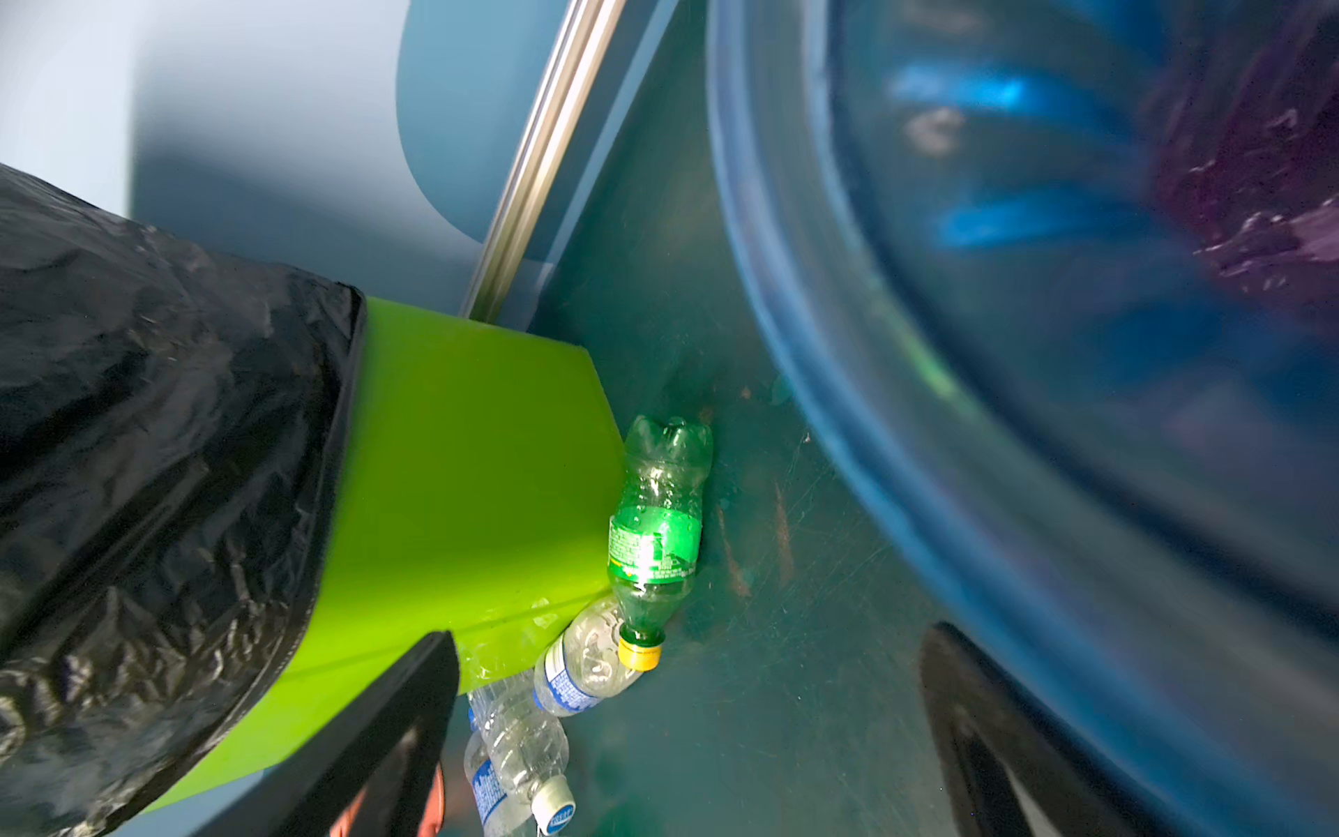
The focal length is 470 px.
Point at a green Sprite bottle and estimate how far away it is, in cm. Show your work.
Pixel: (657, 518)
Edge pixels: (609, 537), (697, 550)
Apparent span = √((697 − 609)² + (550 − 537)²) = 89 px
Actual span ≈ 5.9 cm
Depth = focal length × actual span ÷ apparent span = 470 × 5.9 ÷ 89 = 31.2 cm
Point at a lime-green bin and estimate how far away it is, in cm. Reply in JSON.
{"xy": [481, 480], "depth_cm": 30.7}
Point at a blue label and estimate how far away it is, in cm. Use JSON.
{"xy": [490, 794], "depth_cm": 42.7}
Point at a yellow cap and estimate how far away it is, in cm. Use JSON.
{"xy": [639, 658], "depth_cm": 31.2}
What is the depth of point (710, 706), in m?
0.313
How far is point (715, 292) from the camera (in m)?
0.348
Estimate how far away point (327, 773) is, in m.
0.063
